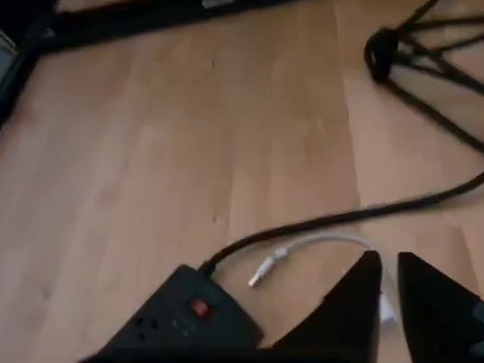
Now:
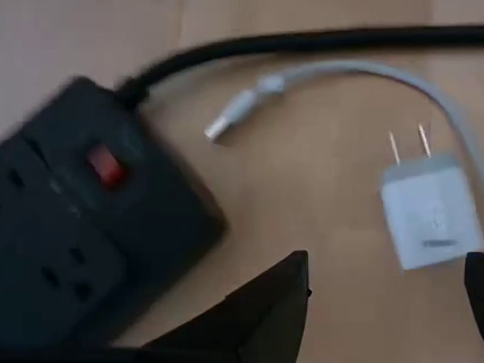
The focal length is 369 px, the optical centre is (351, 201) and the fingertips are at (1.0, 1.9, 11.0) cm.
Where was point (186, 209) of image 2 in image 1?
[243, 325]
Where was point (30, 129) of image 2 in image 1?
[158, 295]
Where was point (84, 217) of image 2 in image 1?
[191, 337]
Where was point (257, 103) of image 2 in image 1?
[274, 263]
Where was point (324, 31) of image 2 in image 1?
[304, 221]
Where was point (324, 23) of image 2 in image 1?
[303, 217]
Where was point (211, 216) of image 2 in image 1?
[257, 329]
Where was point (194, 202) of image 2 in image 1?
[247, 321]
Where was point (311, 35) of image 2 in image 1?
[297, 225]
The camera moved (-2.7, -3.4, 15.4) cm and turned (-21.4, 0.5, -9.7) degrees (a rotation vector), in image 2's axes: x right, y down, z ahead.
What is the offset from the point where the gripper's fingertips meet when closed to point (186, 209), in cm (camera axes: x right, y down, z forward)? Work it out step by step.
Same point in image 1: (243, 325)
Lens distortion: small
Without the rotation = (243, 325) rotated by (21.4, -0.5, 9.7) degrees = (237, 164)
Shift in x = 237 - 186 = 51 px
Pixels from centre = 237 - 351 = -114 px
Depth = (focal length * move right - pixels from centre * move ahead) / shift = (369 * (-2.7) - (-114) * 15.4) / 51 = (-996.3 - (-1755.6)) / 51 = 759.3 / 51 = 14.9 cm
Right of the camera = (x - centre x) * depth / focal length = (186 - 351) * 14.9 / 369 = -6.7 cm
Down from the camera = (y - centre y) * depth / focal length = (209 - 201) * 14.9 / 369 = 0.3 cm
From the fingertips = (right, down, depth) - fingertips = (-6.7, 0.3, 14.9) - (1.0, 1.9, 11.0) = (-7.7, -1.6, 3.9) cm
Between the fingers? no
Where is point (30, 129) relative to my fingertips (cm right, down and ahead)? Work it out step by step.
Same point in image 1: (158, 295)
Lens distortion: small
Without the rotation = (158, 295) rotated by (21.4, -0.5, 9.7) degrees = (154, 122)
Shift in x = 154 - 30 = 124 px
Pixels from centre = 154 - 351 = -197 px
Depth = (focal length * move right - pixels from centre * move ahead) / shift = (369 * (-2.7) - (-197) * 15.4) / 124 = (-996.3 - (-3033.8)) / 124 = 2037.5 / 124 = 16.4 cm
Right of the camera: about -14.5 cm
Down from the camera: about -3.3 cm
From the fingertips = (right, down, depth) - fingertips = (-14.5, -3.3, 16.4) - (1.0, 1.9, 11.0) = (-15.5, -5.2, 5.4) cm
Between the fingers? no
